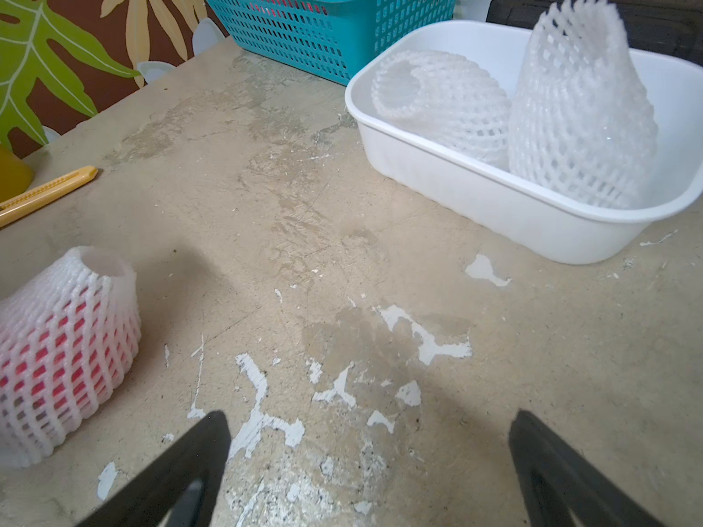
### What is the remaining forward travel for the fingers to reach the yellow knife at (47,191)? A rough figure will do.
27 centimeters

### the teal basket at (322,31) less than 26 centimeters from the end effector fingertips
Yes or no?
no

### How far apart sideways are the gripper tips and the yellow knife at (47,191), and in what direction? A rough figure will do.
36 centimeters to the left

